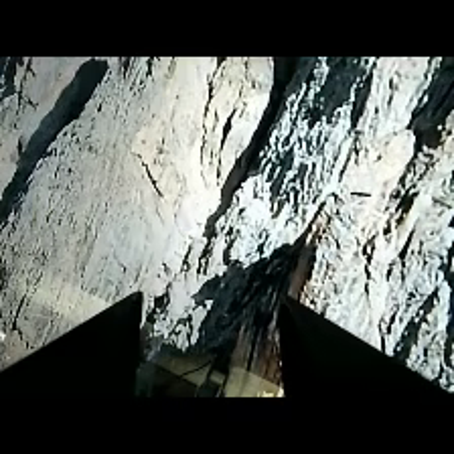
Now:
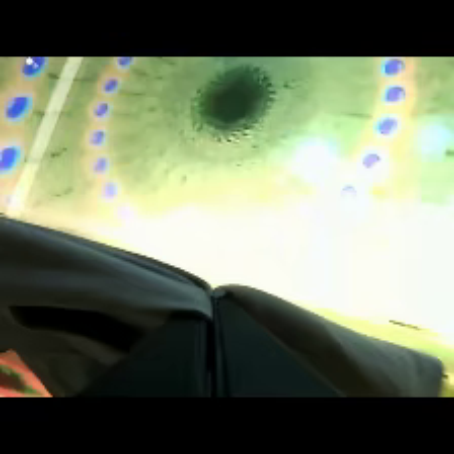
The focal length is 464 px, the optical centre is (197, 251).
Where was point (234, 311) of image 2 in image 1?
on the gripper
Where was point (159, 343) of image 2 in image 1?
on the gripper
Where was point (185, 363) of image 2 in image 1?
on the gripper
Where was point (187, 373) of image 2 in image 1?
on the gripper
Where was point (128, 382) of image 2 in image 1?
on the gripper
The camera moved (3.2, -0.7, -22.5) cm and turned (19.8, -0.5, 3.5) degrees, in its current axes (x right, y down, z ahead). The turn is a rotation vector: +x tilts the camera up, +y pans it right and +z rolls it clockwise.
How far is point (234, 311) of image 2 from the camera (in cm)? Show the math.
Same point in image 1: it moves with the camera, so can't triangulate
Depth ≈ 14.7 cm
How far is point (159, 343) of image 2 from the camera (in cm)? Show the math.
Same point in image 1: it moves with the camera, so can't triangulate
Depth ≈ 12.1 cm
